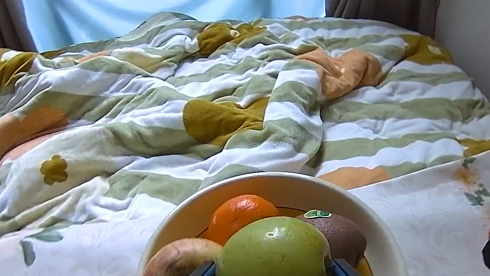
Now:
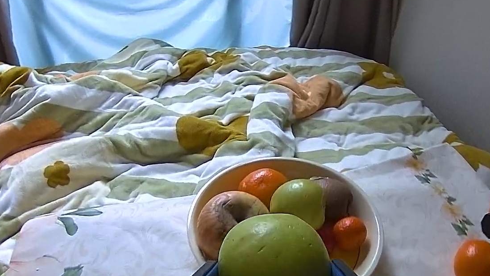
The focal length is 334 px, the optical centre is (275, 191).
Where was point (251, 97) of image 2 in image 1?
[275, 75]
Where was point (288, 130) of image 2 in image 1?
[316, 114]
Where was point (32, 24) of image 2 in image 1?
[47, 5]
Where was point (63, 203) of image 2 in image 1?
[59, 203]
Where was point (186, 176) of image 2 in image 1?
[193, 170]
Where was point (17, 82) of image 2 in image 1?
[21, 69]
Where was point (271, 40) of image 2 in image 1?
[305, 10]
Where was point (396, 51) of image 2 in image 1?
[442, 23]
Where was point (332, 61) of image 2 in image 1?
[371, 33]
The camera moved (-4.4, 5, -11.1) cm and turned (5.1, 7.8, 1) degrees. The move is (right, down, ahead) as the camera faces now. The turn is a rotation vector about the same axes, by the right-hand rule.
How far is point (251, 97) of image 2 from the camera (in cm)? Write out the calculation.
Same point in image 1: (275, 75)
Lens distortion: too large to triangulate
Depth by eye ≈ 89.3 cm
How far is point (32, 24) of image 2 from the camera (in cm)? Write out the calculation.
Same point in image 1: (47, 5)
Lens distortion: too large to triangulate
Depth by eye ≈ 103.9 cm
